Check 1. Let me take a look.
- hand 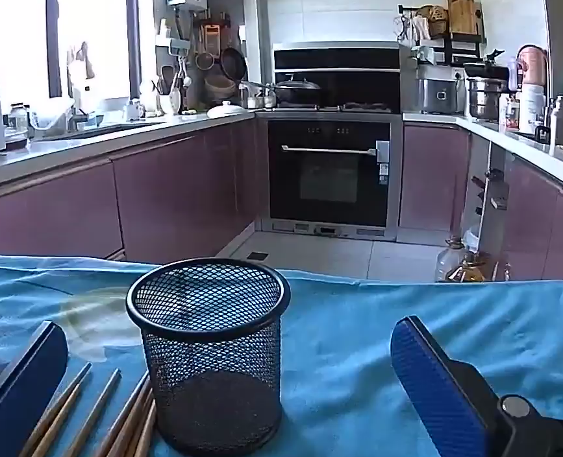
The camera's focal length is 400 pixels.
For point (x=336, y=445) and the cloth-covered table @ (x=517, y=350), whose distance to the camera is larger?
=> the cloth-covered table @ (x=517, y=350)
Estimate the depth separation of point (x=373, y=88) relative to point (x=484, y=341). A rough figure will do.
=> 219 cm
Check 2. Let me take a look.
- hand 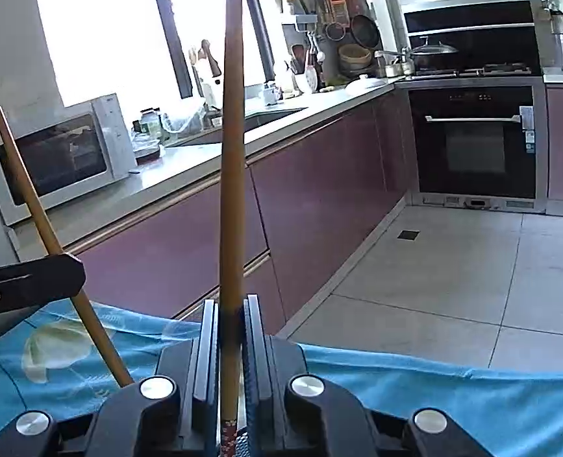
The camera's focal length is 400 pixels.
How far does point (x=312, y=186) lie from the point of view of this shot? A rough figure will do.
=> 154 cm
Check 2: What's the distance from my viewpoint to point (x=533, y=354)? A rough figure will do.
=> 114 cm
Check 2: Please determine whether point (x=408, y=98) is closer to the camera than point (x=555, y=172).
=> no
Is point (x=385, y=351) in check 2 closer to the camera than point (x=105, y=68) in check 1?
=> yes
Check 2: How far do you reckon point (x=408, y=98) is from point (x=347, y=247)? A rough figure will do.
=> 97 cm
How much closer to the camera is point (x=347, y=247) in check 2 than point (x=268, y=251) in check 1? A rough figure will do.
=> 46 cm
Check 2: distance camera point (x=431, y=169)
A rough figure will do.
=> 226 cm
